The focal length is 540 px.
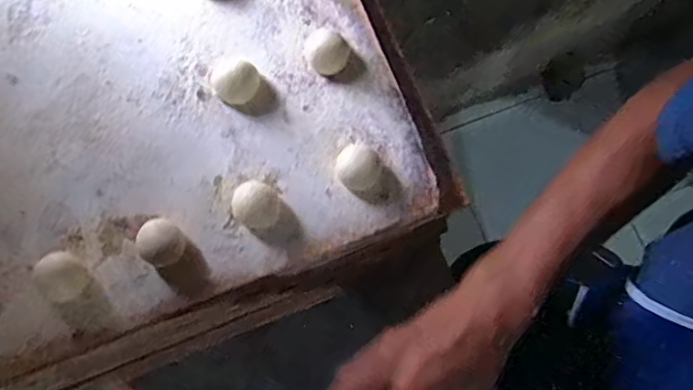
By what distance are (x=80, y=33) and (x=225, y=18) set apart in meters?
0.116

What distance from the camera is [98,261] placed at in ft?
1.250

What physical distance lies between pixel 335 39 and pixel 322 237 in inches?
5.72

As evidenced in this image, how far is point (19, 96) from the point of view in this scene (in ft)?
1.358

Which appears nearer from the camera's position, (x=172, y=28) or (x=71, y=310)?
(x=71, y=310)

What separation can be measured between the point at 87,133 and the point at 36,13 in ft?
0.372

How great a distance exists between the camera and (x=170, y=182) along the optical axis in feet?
1.298

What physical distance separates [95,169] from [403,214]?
0.232 metres

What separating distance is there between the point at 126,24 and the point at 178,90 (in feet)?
0.236

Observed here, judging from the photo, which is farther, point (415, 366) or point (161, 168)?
point (161, 168)

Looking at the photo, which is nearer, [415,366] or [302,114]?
[415,366]

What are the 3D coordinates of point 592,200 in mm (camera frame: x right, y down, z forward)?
(174, 4, 379)

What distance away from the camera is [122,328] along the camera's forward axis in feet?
1.241

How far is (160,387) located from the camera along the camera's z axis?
55.3cm

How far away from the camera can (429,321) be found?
14.68 inches

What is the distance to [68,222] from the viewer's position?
1.287 feet

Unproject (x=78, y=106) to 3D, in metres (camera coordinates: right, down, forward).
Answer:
(-0.205, -0.068, 0.412)

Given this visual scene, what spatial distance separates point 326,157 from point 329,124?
0.085 ft

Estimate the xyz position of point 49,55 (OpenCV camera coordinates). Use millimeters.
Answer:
(-233, -110, 421)

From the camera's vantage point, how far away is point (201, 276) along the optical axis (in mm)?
378

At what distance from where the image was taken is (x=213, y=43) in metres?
0.417
